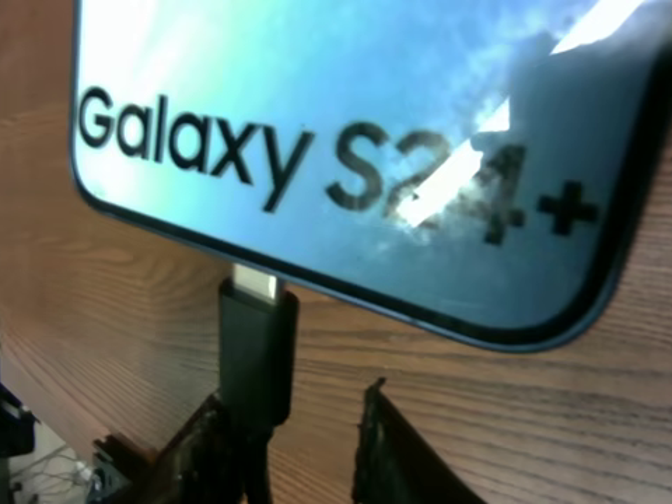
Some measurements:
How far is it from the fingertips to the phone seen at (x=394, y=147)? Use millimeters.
approx 67 millimeters

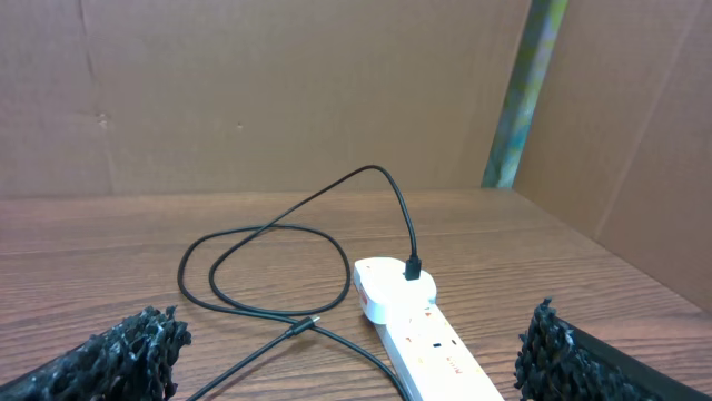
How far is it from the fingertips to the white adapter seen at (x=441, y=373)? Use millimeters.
approx 221 millimeters

